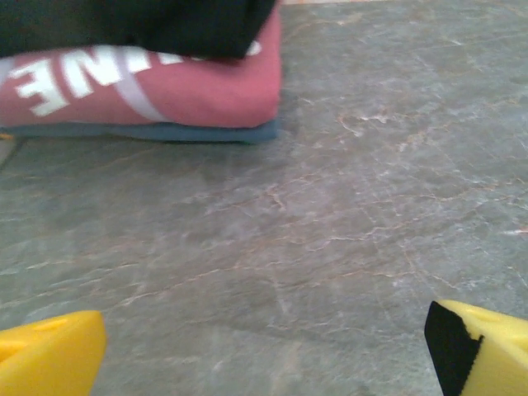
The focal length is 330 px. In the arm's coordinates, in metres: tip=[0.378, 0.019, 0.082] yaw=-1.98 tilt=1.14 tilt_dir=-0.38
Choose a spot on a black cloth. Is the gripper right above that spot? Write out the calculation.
Black cloth: pixel (196, 28)
Where the gripper would land: (276, 373)
Gap right in the picture ~ -0.033 m
Gap up in the picture ~ 0.141 m
Picture right, in the arm's axes = (cos(yaw), sin(yaw)) = (cos(-1.98), sin(-1.98)) = (-0.398, -0.917)
Picture up, in the arm's axes = (-sin(yaw), cos(yaw)) = (0.917, -0.398)
Move = gap right * picture right + gap up * picture up = -0.033 * (-0.398, -0.917) + 0.141 * (0.917, -0.398) = (0.142, -0.026) m
Goal = tip + move = (0.378, 0.019) + (0.142, -0.026) = (0.520, -0.007) m
Length of the move = sqrt(0.142**2 + (-0.026)**2) = 0.144 m
Lined up (within 0.02 m)? 0.144 >= 0.02, so no
